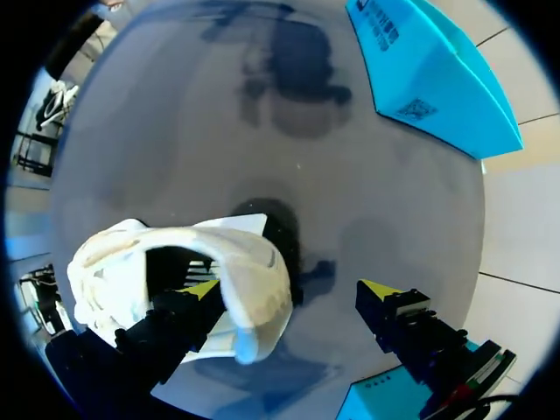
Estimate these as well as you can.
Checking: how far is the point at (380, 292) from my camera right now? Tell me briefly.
0.081 m, roughly.
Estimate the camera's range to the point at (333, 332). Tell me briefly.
It's 0.188 m away.
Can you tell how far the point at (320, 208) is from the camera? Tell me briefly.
That's 0.184 m.
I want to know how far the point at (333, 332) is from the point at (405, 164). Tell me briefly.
They're about 0.230 m apart.
